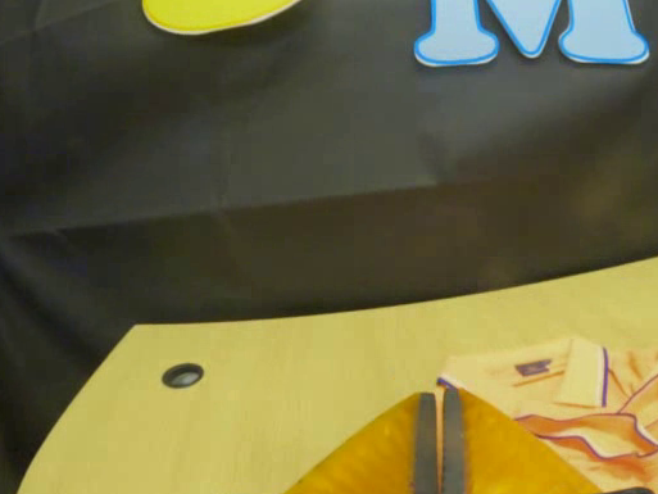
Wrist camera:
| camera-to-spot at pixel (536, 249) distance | 23 inches |
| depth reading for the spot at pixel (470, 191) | 22 inches |
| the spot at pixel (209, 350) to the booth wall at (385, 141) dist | 16 inches |
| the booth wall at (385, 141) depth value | 22 inches |
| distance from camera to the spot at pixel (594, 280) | 21 inches |
